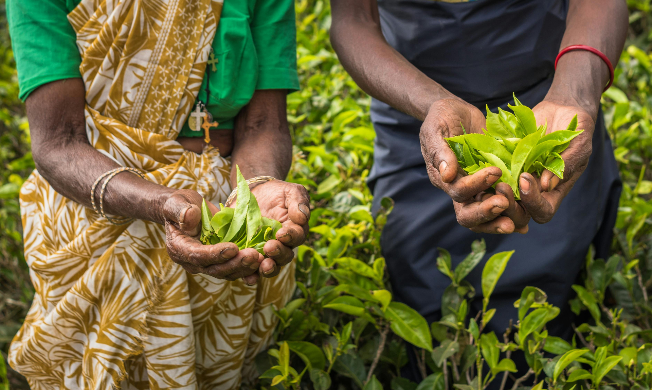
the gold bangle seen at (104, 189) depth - 87.6 cm
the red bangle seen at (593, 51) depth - 95.0 cm
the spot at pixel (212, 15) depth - 94.3 cm
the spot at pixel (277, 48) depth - 100.1 cm
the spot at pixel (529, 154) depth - 77.1 cm
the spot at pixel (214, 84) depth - 96.2 cm
